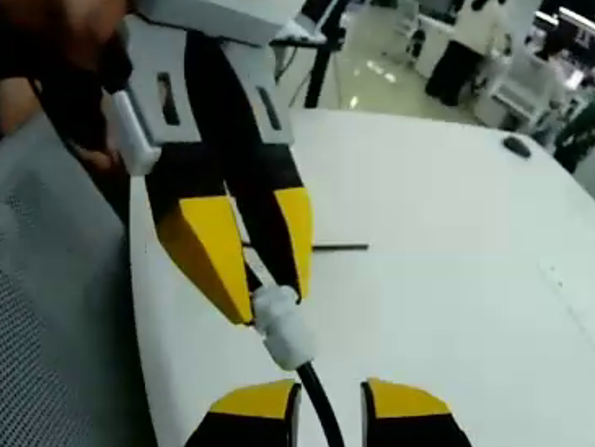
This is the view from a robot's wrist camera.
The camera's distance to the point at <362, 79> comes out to 331.5 centimeters.
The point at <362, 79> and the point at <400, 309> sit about 340.5 centimeters from each other.
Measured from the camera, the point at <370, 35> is 451.7 centimeters away.
